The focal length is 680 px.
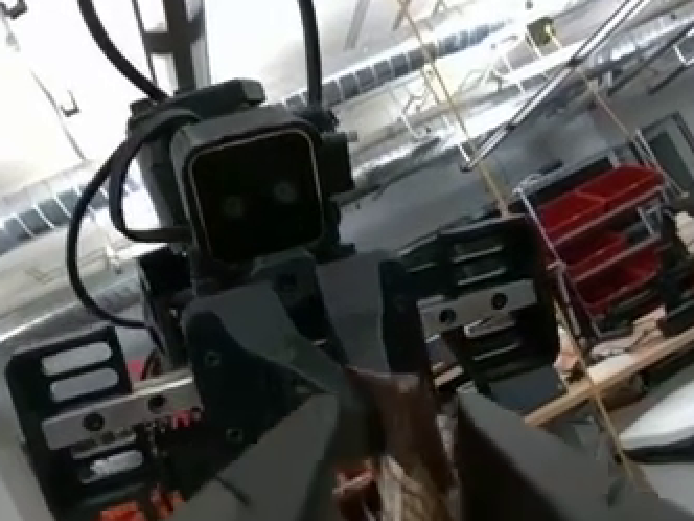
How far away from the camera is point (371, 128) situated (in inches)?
189.31

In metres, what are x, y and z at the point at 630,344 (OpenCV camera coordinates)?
(1.032, 0.308, 2.481)

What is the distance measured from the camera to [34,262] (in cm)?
430.0

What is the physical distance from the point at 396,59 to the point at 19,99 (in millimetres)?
2185

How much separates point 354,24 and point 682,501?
323.2 centimetres

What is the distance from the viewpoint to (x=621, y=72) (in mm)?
5195

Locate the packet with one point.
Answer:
[412,478]

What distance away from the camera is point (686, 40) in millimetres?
5168

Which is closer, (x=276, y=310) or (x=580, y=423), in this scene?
(x=276, y=310)

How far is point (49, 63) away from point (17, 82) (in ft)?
0.614

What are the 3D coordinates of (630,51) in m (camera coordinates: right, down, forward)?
(2.077, -1.530, 5.129)

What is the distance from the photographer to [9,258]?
415.9 cm

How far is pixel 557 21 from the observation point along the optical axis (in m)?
5.033

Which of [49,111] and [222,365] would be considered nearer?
[222,365]

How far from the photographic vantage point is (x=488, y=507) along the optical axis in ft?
0.292

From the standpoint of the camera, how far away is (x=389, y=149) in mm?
4922

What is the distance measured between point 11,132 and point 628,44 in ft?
13.981
